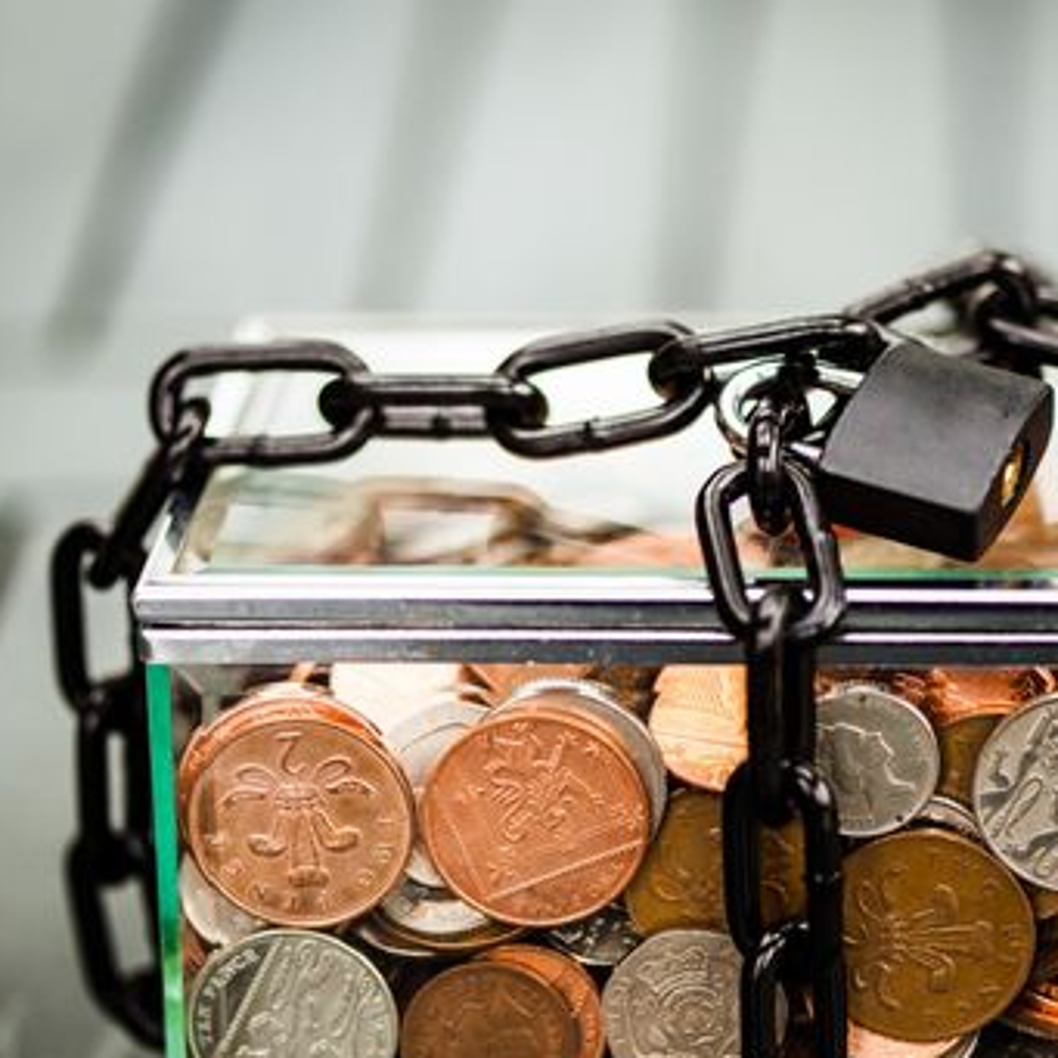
The segment joining the black metal chain at (811, 612) and the glass box at (981, 761) has a length of 3.2cm.
From where the picture was taken, the padlock at (935, 451) is about 51.7cm away.
The z-distance from the camera to the spot at pixel (311, 581) is 53.3cm.
The distance between the lens and the spot at pixel (280, 702) is 53.3cm.
The camera is separated from the bronze penny at (535, 817) by 52.8cm.
